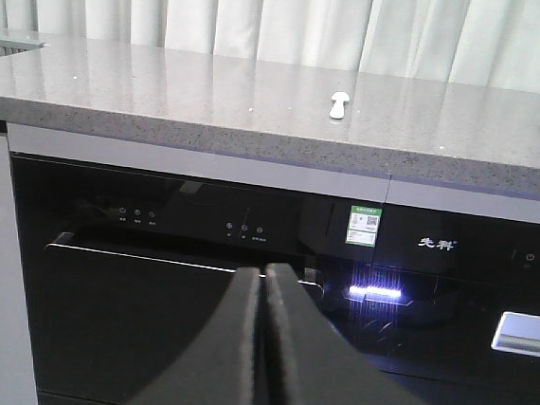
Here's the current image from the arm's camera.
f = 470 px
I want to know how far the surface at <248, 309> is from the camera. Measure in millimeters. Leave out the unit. 95
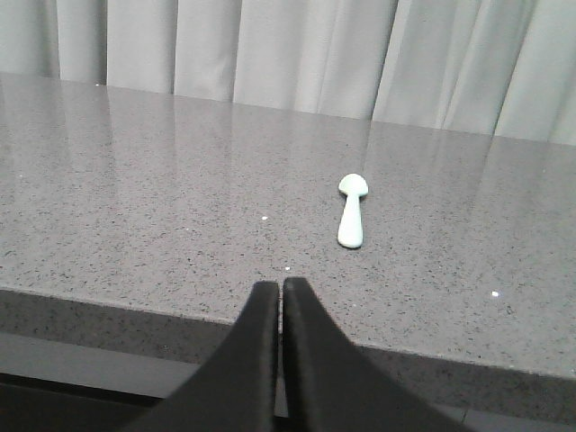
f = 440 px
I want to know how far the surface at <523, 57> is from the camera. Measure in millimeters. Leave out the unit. 791
